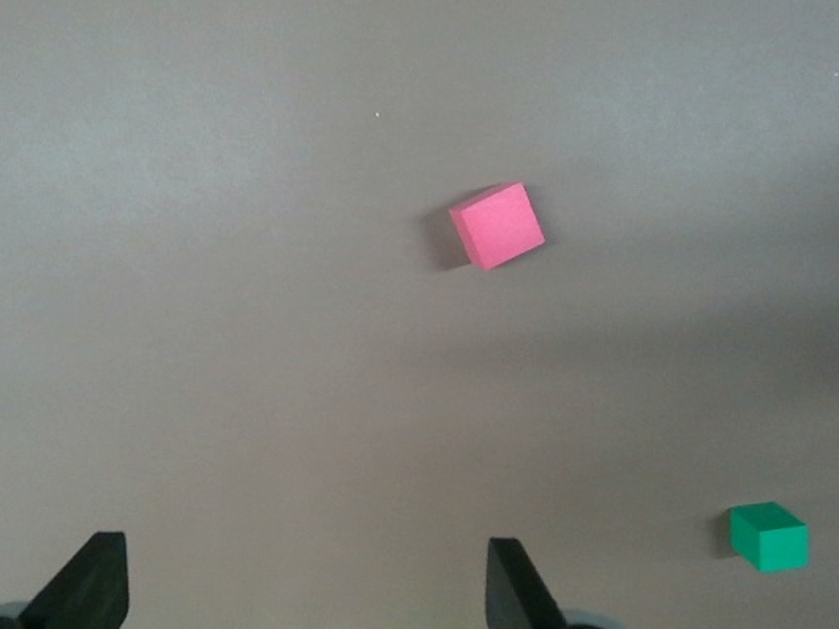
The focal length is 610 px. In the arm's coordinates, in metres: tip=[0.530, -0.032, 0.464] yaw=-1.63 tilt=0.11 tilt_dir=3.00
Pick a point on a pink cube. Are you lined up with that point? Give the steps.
Pink cube: pixel (496, 223)
Where the gripper would land: (339, 313)
Gap right in the image ≈ 0.143 m
Gap up in the image ≈ 0.088 m
Image right, in the arm's axes = (cos(yaw), sin(yaw)) = (cos(-1.63), sin(-1.63)) = (-0.059, -0.998)
Image up, in the arm's axes = (-sin(yaw), cos(yaw)) = (0.998, -0.059)
Move = gap right × image right + gap up × image up = 0.143 × (-0.059, -0.998) + 0.088 × (0.998, -0.059) = (0.079, -0.148) m
Goal = tip + move = (0.530, -0.032) + (0.079, -0.148) = (0.609, -0.180) m
Length of the move = √(0.079² + (-0.148)²) = 0.168 m
Lined up (within 0.02 m)? 0.168 ≥ 0.02, so no
